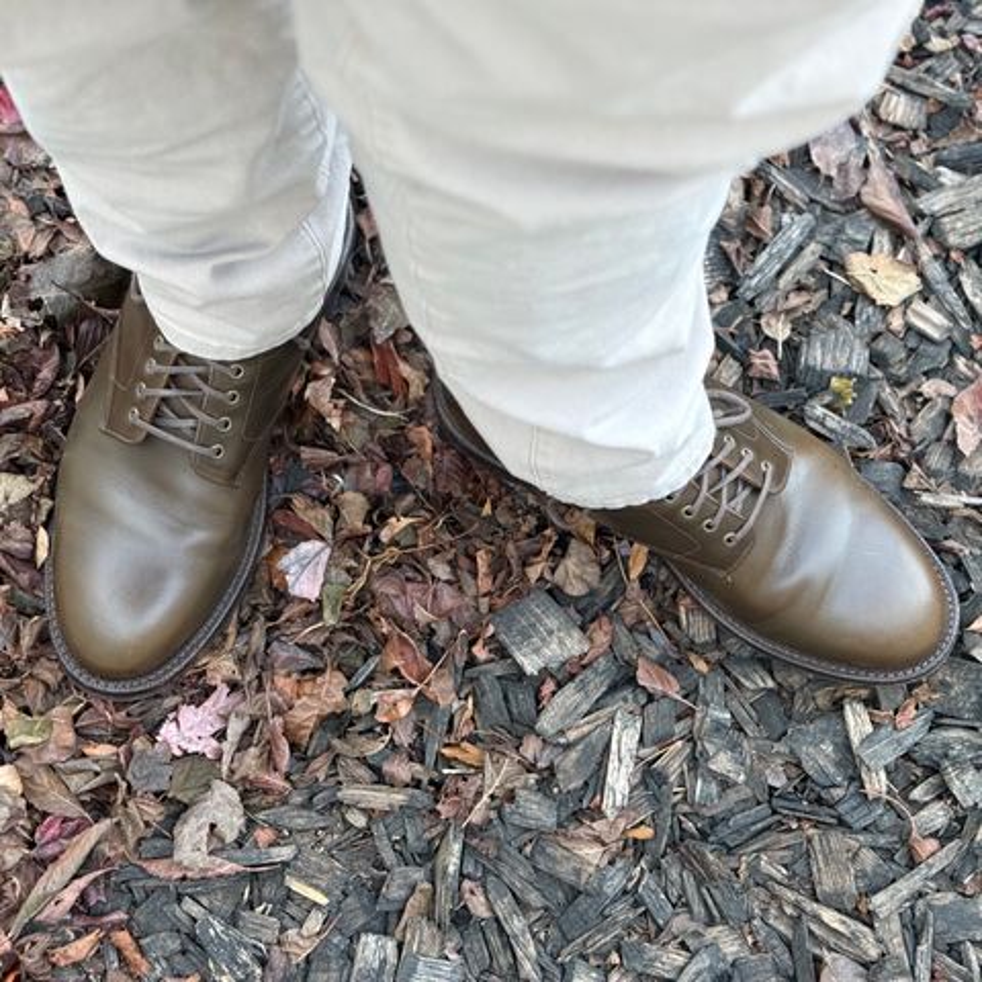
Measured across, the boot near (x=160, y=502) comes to 11.0 centimetres.
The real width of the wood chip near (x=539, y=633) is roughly 4.1 centimetres.
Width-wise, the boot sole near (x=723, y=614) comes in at 10.3 centimetres.
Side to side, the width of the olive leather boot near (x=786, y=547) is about 10.8 centimetres.
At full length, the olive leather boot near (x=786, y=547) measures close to 29.9 centimetres.
